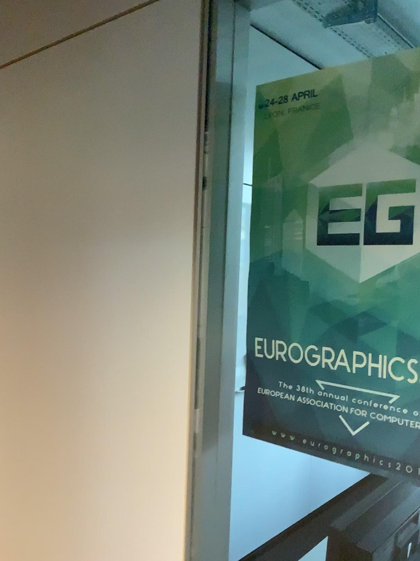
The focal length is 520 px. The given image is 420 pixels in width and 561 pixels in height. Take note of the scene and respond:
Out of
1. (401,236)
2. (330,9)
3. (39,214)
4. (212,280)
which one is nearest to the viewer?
(401,236)

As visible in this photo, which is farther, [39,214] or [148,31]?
[39,214]

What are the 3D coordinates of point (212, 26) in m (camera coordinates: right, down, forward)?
(0.00, -0.42, 0.86)

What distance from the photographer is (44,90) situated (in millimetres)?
1145

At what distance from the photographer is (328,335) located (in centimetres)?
82

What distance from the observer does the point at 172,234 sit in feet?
2.94

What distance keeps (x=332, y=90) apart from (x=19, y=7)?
83 centimetres

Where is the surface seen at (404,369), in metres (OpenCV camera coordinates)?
(0.27, 0.13, 0.74)

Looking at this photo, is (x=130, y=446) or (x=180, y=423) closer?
(x=180, y=423)

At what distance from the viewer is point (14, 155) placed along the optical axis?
1.22 meters

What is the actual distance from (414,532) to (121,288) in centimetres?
86

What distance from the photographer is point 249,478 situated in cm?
283

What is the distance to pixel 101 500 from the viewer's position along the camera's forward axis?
1.02 metres

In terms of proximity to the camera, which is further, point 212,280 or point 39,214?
point 39,214

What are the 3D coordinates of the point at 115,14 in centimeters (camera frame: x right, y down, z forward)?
(-18, -51, 100)

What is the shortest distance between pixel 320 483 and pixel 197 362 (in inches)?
70.4

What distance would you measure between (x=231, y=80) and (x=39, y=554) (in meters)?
1.06

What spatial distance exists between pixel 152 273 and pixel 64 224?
289 millimetres

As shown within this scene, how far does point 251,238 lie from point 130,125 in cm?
30

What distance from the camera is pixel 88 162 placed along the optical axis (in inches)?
41.1

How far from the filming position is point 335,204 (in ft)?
2.66

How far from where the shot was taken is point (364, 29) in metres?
2.70

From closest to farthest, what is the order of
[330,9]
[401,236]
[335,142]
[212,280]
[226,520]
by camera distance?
[401,236]
[335,142]
[212,280]
[226,520]
[330,9]
